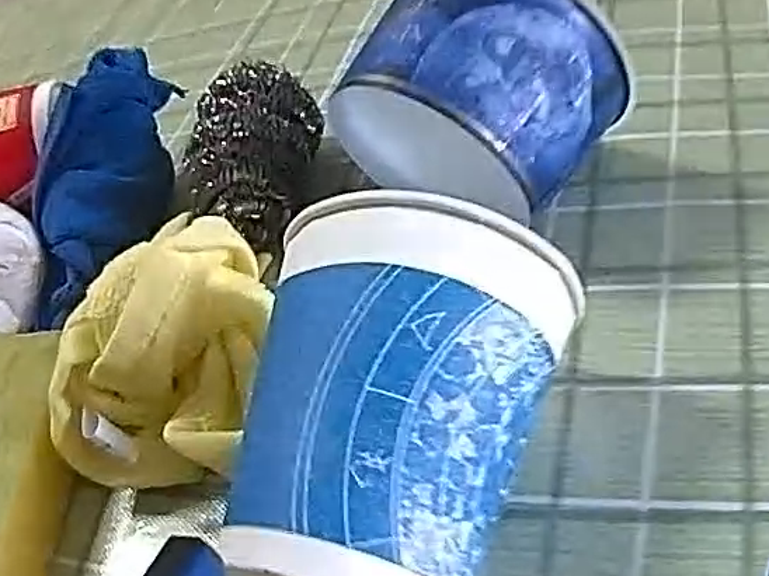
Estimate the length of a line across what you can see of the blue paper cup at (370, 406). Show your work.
True size ≈ 5.6 cm
Opposite edges: (259, 369), (521, 457)
Apparent size = √((521 − 259)² + (457 − 369)²) = 276 px
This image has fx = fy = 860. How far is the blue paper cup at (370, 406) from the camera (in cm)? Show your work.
Distance = focal length × true size ÷ apparent size = 860 × 5.6 ÷ 276 = 17.4 cm
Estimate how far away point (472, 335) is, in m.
0.16
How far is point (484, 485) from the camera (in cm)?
16.2
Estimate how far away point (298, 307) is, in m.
0.17
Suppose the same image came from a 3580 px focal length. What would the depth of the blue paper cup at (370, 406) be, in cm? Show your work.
Distance = focal length × true size ÷ apparent size = 3580 × 5.6 ÷ 276 = 72.6 cm
